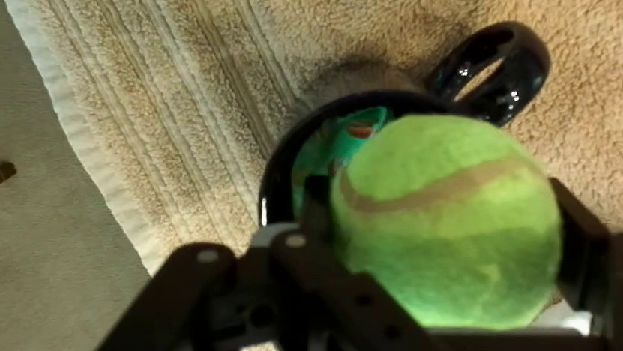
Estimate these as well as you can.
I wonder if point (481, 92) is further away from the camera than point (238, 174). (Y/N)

N

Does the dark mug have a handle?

Yes, the dark mug has a handle.

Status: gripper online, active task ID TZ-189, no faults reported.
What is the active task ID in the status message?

The active task ID is TZ-189.

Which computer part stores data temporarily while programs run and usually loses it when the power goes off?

RAM

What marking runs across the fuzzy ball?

A curved brownish seam line

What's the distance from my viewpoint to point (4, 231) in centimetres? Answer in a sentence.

It's 115.9 cm away.

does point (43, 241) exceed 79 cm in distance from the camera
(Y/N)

Y

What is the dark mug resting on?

A beige towel

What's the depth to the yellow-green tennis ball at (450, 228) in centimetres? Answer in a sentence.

I'd say 12.9 cm.

